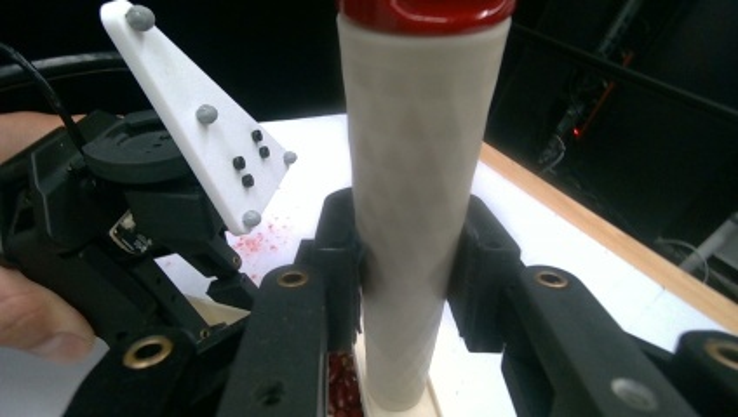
straight-line distance the spot at pixel (x=110, y=277) to the upright white red-capped cylinder at (x=418, y=174): 12.1 centimeters
distance camera to the upright white red-capped cylinder at (x=418, y=174): 6.8 centimeters
depth at the spot at pixel (x=580, y=235): 40.7 centimeters
nearest to cam (the spot at pixel (x=651, y=263)|the spot at pixel (x=120, y=146)): The spot at pixel (x=120, y=146)
sensor-to-spot at pixel (x=507, y=124) distance: 149.4 centimeters
